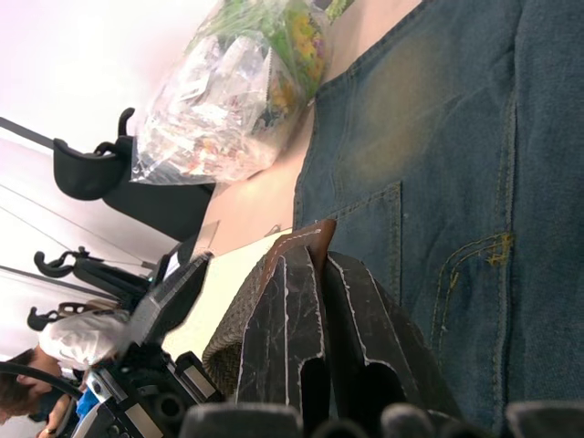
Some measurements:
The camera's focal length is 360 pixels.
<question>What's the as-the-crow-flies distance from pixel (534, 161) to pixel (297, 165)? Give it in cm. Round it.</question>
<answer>31 cm</answer>
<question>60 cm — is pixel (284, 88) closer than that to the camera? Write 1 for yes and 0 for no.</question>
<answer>1</answer>
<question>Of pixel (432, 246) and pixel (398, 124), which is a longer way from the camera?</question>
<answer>Pixel (398, 124)</answer>
